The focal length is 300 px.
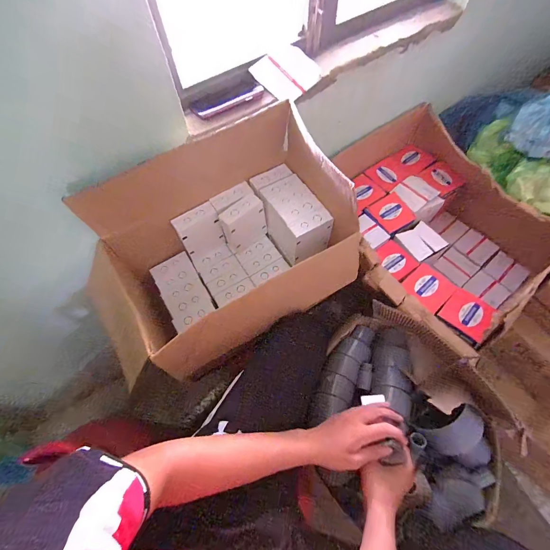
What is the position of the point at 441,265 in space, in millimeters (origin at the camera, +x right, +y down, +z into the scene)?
(619, -34, 1127)

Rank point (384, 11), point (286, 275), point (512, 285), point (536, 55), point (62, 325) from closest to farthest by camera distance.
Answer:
point (286, 275) → point (62, 325) → point (384, 11) → point (512, 285) → point (536, 55)

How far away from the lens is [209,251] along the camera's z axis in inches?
32.04

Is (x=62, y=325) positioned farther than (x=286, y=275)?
Yes

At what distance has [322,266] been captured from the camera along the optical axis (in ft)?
2.113

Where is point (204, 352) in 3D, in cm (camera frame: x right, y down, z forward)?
(-13.4, 14.6, 57.7)

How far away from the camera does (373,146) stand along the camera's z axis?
109.0cm

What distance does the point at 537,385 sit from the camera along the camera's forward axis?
809 millimetres

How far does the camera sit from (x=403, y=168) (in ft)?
3.707

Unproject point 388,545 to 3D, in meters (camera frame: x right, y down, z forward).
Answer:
(0.159, 0.380, 0.425)

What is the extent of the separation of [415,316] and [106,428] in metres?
0.659

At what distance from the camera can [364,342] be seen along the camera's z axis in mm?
841

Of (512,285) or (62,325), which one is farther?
(512,285)

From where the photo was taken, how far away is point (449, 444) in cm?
65.6

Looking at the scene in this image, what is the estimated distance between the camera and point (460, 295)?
85.3 centimetres

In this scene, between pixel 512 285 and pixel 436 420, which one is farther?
pixel 512 285

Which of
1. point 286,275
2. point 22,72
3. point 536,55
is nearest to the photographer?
point 22,72

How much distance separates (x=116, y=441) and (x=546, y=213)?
3.745 ft

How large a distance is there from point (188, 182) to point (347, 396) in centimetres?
66.9

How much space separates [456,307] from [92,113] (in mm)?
941

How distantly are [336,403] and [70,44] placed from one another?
2.871 feet

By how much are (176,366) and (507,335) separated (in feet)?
2.811

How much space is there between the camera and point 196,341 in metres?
0.564
